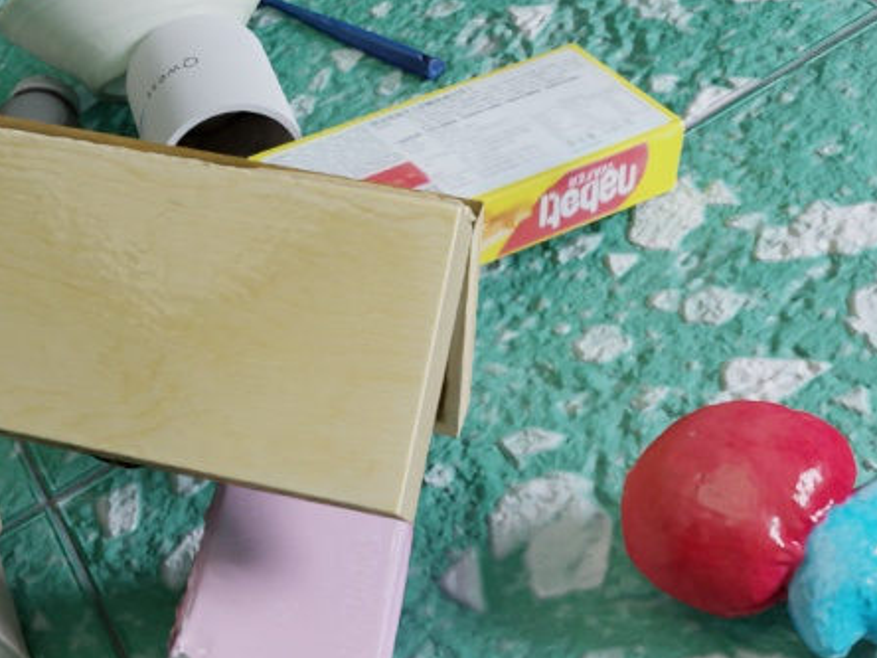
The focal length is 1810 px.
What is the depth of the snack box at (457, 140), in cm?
88.0
